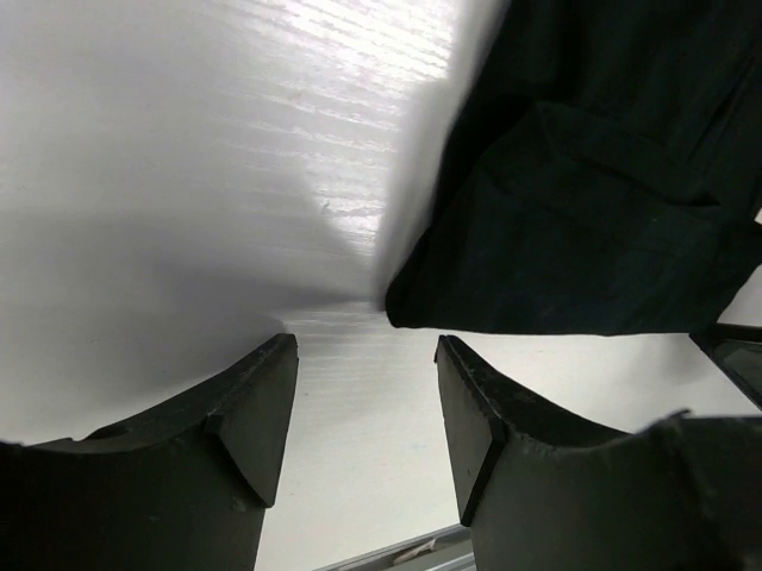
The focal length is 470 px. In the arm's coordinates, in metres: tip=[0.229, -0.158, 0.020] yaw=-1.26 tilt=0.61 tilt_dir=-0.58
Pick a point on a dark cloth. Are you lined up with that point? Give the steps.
Dark cloth: pixel (599, 199)
Spot straight below the gripper: (348, 322)
Gap right in the picture ≈ 0.099 m
Gap up in the picture ≈ 0.031 m
Picture right, in the arm's axes = (cos(yaw), sin(yaw)) = (cos(-1.26), sin(-1.26)) = (0.306, -0.952)
Picture up, in the arm's axes = (-sin(yaw), cos(yaw)) = (0.952, 0.306)
Move = gap right × picture right + gap up × picture up = 0.099 × (0.306, -0.952) + 0.031 × (0.952, 0.306) = (0.060, -0.085) m
Goal = tip + move = (0.229, -0.158) + (0.060, -0.085) = (0.289, -0.243) m
Distance to move = √(0.060² + (-0.085)²) = 0.104 m
Lined up (within 0.02 m)? 0.104 ≥ 0.02, so no
